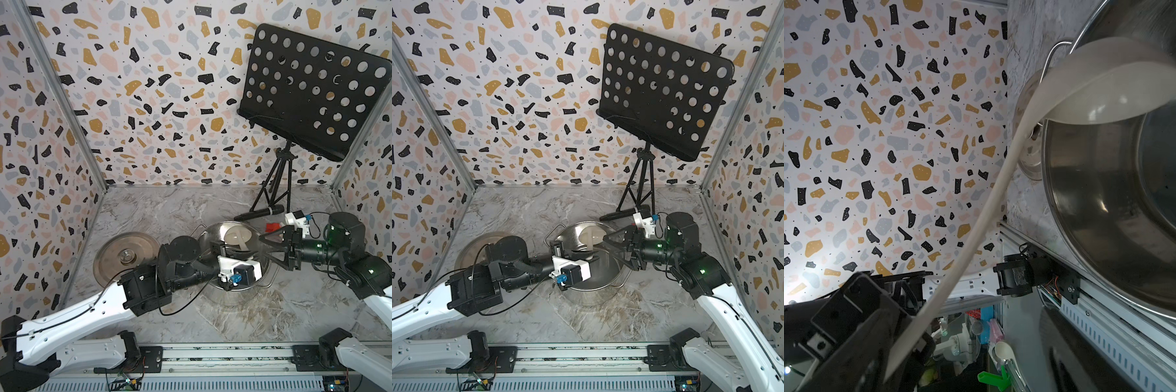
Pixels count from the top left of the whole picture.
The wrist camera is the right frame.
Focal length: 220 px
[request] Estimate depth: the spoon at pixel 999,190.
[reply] Approximately 148 mm
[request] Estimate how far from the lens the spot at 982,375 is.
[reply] Approximately 891 mm
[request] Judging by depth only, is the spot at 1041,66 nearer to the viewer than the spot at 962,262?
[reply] No
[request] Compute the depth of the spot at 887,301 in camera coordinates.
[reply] Approximately 164 mm
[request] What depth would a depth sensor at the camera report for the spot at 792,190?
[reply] Approximately 647 mm
